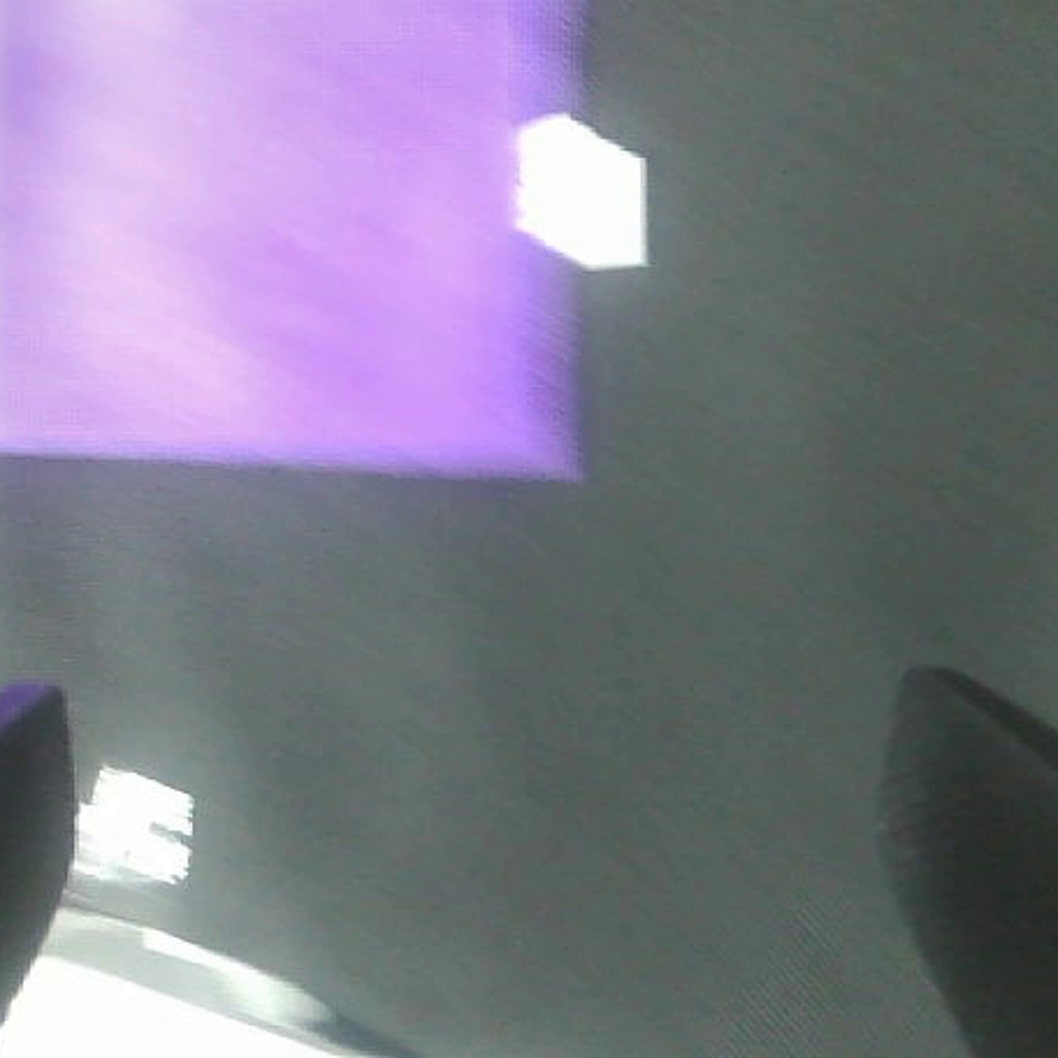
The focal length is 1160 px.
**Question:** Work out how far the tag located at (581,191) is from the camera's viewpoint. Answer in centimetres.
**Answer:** 27.9 cm or so.

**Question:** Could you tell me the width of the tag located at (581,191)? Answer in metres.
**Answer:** About 0.033 m.

